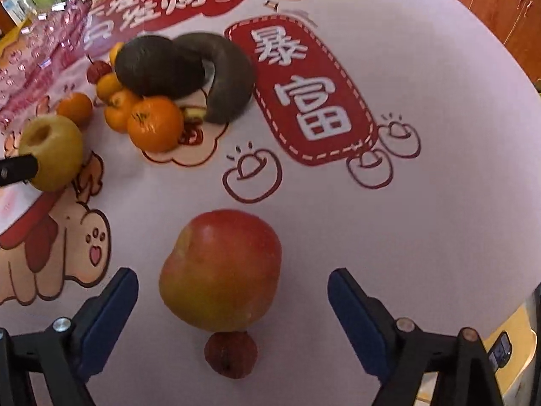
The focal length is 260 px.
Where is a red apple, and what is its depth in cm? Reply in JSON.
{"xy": [222, 271], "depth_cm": 11.3}
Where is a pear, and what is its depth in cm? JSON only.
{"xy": [51, 152], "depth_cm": 17.1}
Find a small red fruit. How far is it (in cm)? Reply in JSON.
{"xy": [231, 354], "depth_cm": 12.8}
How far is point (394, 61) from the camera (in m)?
0.211
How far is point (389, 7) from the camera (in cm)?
24.8
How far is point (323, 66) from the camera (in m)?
0.217
